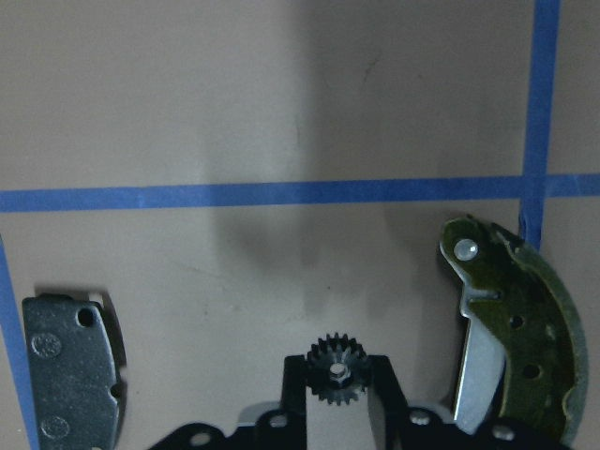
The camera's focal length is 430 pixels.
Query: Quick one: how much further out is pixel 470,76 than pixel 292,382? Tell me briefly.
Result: Estimated 39 mm.
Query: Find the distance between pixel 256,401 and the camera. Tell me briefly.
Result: 218 mm, roughly.
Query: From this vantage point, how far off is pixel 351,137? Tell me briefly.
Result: It's 183 mm away.
